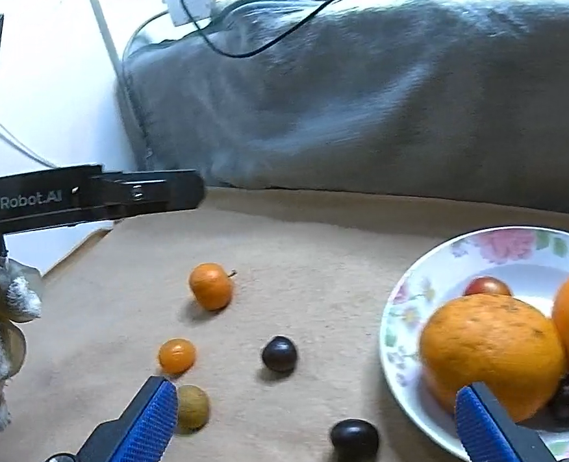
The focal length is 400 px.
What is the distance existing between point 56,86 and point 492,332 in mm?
510

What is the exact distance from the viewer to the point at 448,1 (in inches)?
9.18

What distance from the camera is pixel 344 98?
12.39 inches

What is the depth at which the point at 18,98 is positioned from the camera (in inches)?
14.93

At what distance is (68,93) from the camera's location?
0.432m

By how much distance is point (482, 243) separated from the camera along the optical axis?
0.820 ft

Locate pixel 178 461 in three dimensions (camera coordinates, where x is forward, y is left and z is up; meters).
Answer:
(0.202, 0.066, -0.134)

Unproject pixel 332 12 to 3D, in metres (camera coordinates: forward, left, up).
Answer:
(0.292, -0.036, 0.181)

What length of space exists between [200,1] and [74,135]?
22.6cm

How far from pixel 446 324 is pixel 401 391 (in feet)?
0.139

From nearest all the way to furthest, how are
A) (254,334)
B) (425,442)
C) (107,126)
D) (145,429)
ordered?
(145,429), (425,442), (254,334), (107,126)

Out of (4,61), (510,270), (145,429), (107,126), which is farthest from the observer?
(107,126)

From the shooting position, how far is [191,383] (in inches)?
10.07

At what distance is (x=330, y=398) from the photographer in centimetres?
21.6

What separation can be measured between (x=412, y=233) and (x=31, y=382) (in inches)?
14.32

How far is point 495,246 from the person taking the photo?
24.7 cm

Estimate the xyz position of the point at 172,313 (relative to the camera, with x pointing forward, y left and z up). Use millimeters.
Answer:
(326, 96, -68)

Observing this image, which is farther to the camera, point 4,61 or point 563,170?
point 4,61

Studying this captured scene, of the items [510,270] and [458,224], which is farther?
[458,224]

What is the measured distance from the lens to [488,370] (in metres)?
0.141

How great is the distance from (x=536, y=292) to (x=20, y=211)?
0.918 ft

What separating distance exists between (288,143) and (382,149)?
0.295ft

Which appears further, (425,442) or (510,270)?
(510,270)
